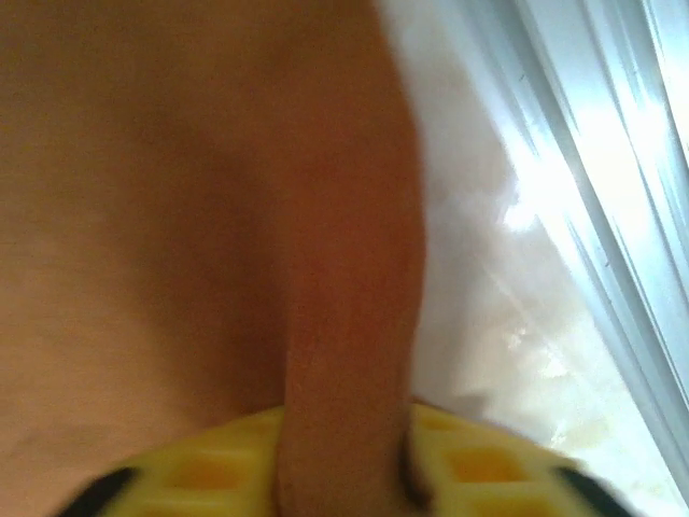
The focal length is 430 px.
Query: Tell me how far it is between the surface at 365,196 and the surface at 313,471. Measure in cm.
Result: 4.7
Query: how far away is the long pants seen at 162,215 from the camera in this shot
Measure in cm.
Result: 7.3
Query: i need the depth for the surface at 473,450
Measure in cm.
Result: 7.4
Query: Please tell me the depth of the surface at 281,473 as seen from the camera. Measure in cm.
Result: 7.2
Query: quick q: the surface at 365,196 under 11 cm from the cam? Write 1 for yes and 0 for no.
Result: 1
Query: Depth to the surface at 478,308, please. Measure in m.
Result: 0.081
